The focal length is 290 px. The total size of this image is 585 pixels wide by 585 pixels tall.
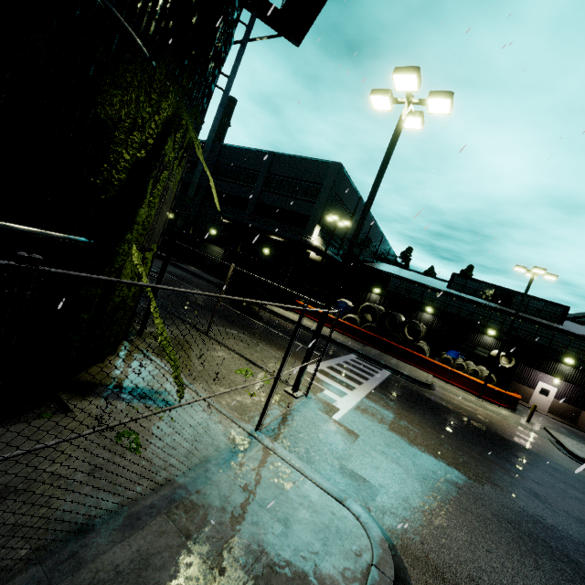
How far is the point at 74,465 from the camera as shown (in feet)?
13.2

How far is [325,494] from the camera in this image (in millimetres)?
5355

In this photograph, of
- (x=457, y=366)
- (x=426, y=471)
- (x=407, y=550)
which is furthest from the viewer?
(x=457, y=366)

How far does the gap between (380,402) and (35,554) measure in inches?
463

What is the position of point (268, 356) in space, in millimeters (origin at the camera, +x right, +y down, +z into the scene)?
(-1040, 2727, 12555)

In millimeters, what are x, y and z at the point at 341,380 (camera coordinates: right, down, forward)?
(2258, 4073, 13508)

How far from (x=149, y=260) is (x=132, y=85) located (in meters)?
4.20

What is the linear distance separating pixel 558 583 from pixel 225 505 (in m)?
6.98

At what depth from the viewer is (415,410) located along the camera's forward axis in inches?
524

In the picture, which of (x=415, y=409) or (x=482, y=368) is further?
(x=482, y=368)

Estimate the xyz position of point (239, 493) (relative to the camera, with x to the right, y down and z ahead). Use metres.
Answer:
(-0.85, 3.19, 4.64)

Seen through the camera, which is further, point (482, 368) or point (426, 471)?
point (482, 368)

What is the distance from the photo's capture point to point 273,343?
15.4 m

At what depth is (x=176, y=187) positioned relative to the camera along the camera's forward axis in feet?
26.5

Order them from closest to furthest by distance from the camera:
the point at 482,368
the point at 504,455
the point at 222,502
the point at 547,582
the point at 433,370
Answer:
the point at 222,502 → the point at 547,582 → the point at 504,455 → the point at 433,370 → the point at 482,368

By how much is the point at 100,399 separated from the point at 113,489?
2.14 m

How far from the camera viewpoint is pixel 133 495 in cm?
394

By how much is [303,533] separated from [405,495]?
354 cm

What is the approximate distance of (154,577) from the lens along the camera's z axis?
313 cm

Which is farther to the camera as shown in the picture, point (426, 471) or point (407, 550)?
point (426, 471)

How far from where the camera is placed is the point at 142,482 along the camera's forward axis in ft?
13.7

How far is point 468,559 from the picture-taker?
18.1 ft

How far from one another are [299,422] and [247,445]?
92.4 inches
